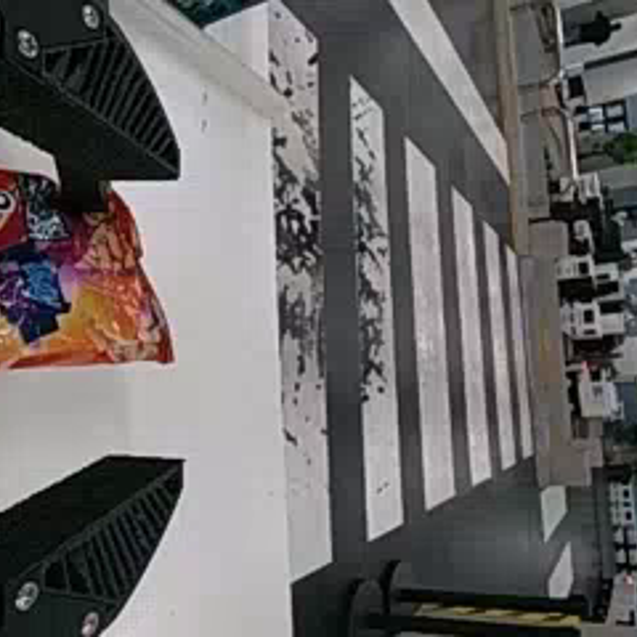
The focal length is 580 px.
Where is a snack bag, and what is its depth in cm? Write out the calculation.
Position in the image: (30, 293)
Edge pixels: (8, 173), (38, 364)
Size in the image = √((38 - 8)² + (364 - 173)²) = 193 px
Physical size ≈ 13.2 cm
Depth = focal length · physical size / size in the image = 580 · 13.2 / 193 = 39.7 cm
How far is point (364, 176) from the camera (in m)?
2.950
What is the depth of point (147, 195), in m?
0.593
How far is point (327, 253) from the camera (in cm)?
250.4
